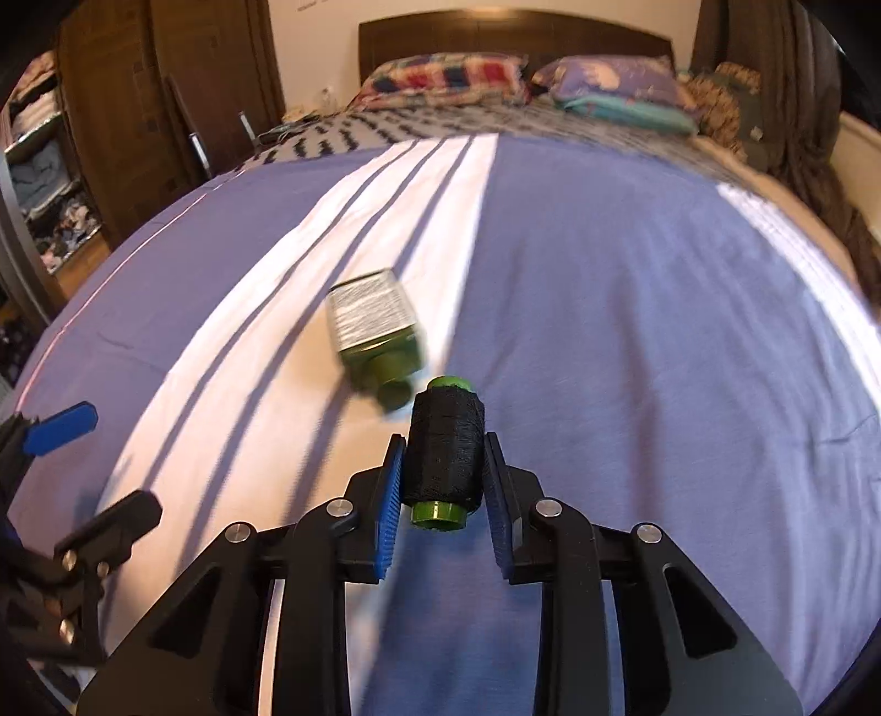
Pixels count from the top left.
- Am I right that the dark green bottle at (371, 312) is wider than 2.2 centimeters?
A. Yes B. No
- A.
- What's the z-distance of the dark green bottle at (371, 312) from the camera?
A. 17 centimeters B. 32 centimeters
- A.
